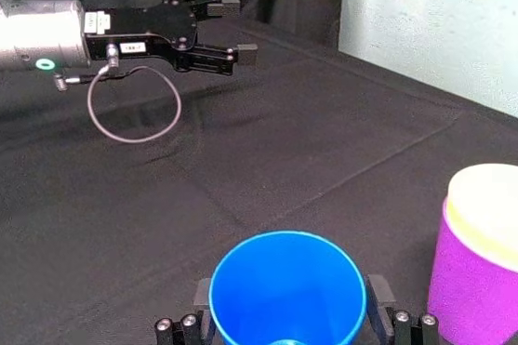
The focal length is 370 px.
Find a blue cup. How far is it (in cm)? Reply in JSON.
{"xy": [288, 291], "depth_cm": 18.5}
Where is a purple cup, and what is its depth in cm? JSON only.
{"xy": [483, 301], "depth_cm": 17.4}
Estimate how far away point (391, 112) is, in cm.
43.7
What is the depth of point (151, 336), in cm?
22.2
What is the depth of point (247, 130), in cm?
41.5
